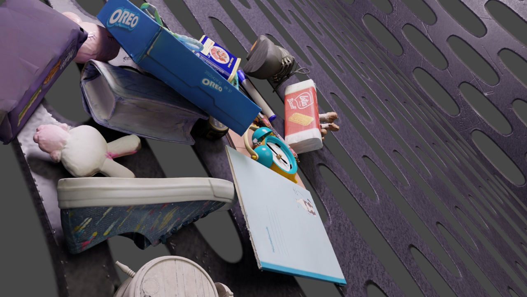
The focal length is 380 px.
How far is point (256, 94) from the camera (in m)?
0.838
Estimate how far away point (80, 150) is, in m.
0.436
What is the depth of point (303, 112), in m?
0.828
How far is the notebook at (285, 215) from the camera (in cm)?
57.0
